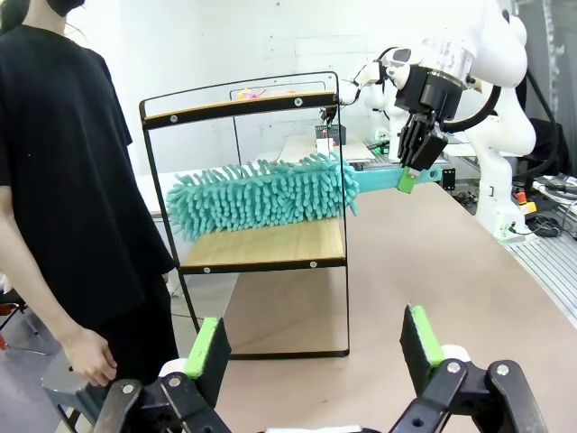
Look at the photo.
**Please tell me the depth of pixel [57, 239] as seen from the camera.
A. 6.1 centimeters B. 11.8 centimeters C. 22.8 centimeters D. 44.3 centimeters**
D. 44.3 centimeters

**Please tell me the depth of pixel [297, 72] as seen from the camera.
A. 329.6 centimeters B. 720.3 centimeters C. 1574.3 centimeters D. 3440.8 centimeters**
A. 329.6 centimeters

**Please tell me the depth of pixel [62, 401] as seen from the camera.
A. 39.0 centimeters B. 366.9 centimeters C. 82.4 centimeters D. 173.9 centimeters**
C. 82.4 centimeters

